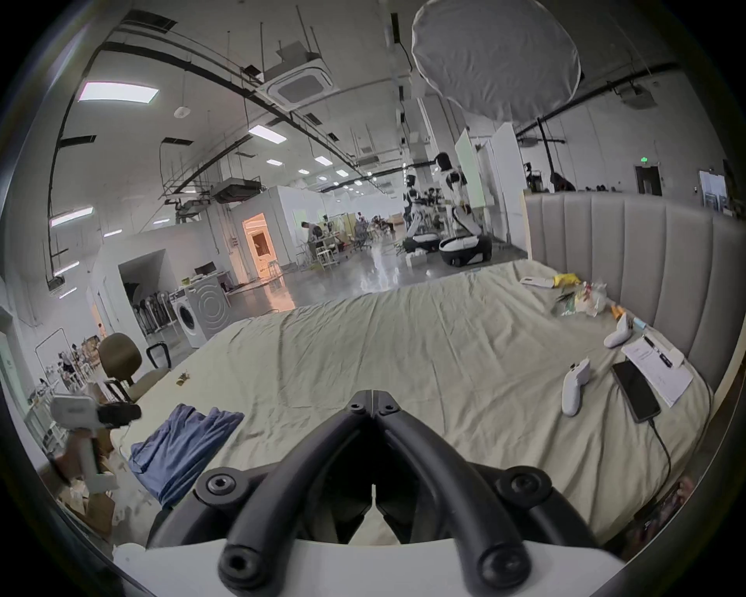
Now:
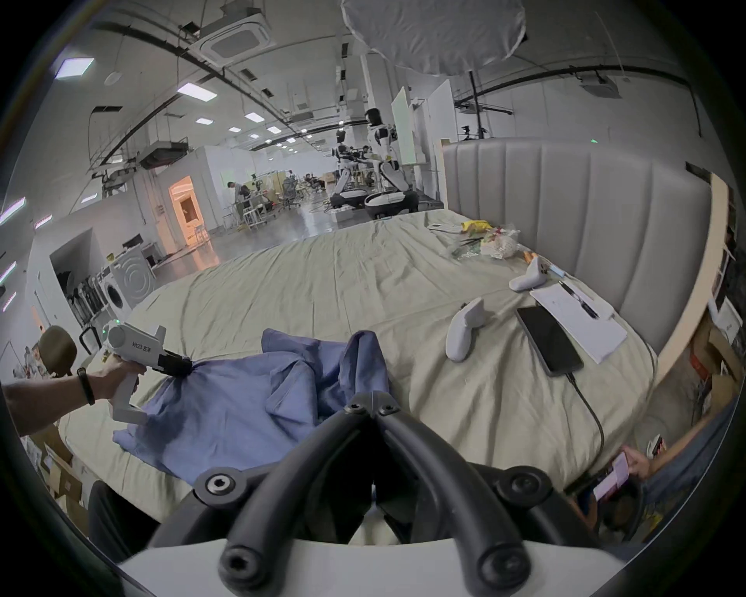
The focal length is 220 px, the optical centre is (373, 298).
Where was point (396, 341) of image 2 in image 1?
[519, 401]
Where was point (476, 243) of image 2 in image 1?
[570, 299]
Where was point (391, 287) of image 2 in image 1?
[504, 347]
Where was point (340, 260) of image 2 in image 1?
[446, 316]
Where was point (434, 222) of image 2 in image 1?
[525, 276]
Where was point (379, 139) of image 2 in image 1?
[451, 184]
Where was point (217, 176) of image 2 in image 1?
[290, 215]
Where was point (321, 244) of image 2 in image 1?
[418, 296]
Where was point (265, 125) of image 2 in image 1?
[333, 168]
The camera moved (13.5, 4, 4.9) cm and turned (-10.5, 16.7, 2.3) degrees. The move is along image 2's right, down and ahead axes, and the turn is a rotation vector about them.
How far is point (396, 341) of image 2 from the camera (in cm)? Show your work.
In image 1: (519, 401)
Lens distortion: too large to triangulate
Depth: about 37.9 cm
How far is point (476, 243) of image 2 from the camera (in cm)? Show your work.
In image 1: (570, 299)
Lens distortion: too large to triangulate
Depth: about 65.2 cm
